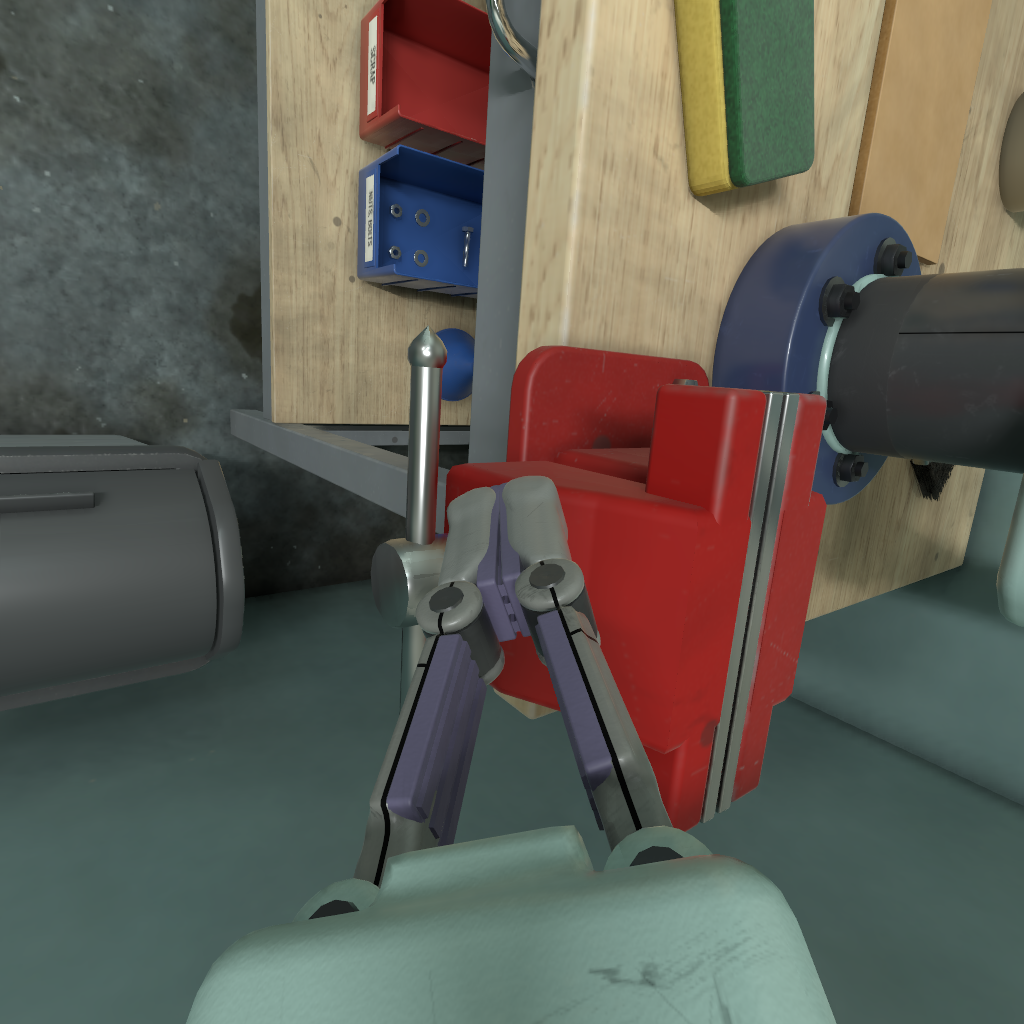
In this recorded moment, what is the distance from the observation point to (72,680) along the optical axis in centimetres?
60.7

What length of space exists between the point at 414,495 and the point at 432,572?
0.084 ft

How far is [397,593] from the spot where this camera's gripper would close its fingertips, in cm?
7.8

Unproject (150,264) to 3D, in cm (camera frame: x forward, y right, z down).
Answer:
(92.6, -54.7, -37.4)

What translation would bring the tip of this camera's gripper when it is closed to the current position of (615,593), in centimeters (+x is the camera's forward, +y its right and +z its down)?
(5.4, 3.2, 1.7)

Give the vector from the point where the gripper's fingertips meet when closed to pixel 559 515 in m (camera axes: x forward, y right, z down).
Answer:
(0.003, 0.011, -0.007)

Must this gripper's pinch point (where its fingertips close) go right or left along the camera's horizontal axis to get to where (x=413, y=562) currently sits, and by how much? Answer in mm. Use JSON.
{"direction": "left", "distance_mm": 31}

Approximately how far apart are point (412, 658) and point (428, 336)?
107 mm

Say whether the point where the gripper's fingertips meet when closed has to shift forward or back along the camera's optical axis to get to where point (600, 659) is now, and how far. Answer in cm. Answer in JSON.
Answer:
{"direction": "back", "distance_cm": 3.9}

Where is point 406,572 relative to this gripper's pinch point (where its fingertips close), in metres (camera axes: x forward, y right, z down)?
(0.063, -0.032, 0.011)

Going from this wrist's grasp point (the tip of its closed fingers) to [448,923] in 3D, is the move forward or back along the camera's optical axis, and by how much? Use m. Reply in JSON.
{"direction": "back", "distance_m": 0.076}

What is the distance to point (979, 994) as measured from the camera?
463mm

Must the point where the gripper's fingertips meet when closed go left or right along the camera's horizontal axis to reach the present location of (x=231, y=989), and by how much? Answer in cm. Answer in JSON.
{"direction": "left", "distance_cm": 2.4}

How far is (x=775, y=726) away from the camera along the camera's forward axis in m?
0.81

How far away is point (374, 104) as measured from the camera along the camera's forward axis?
0.78 metres

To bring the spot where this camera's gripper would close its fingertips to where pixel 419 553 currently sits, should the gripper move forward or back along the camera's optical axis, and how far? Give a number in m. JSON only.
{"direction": "forward", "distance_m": 0.069}

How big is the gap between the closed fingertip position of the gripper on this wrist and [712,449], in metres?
0.07

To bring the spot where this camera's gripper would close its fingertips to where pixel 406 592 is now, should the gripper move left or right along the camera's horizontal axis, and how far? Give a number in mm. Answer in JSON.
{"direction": "left", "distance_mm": 32}

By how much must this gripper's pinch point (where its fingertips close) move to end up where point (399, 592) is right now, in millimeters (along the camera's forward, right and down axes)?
(66, -35, 18)
